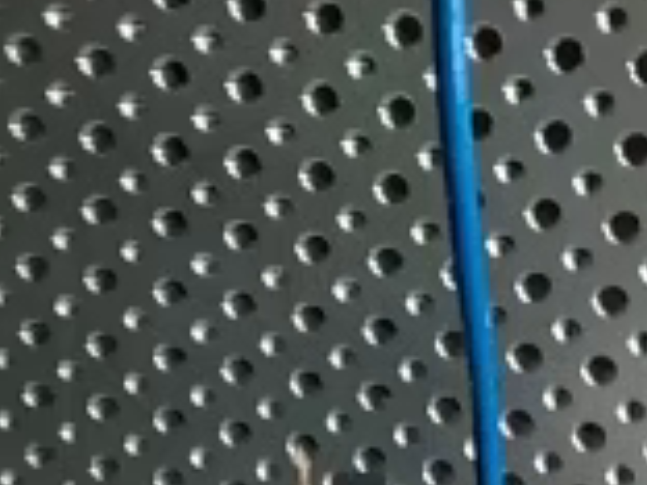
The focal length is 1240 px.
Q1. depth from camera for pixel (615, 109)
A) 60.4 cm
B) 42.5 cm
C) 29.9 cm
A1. C

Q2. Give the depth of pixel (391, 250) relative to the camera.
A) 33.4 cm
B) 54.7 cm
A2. A

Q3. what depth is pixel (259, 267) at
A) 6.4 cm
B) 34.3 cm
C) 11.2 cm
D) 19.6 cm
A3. B

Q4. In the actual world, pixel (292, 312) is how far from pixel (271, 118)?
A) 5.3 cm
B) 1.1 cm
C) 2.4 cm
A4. A

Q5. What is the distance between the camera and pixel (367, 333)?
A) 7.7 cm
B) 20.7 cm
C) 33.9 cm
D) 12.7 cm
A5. C

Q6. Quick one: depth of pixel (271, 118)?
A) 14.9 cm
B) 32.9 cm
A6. B

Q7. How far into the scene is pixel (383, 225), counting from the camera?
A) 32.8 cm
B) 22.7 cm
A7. A

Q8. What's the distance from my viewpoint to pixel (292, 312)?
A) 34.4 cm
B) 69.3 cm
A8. A

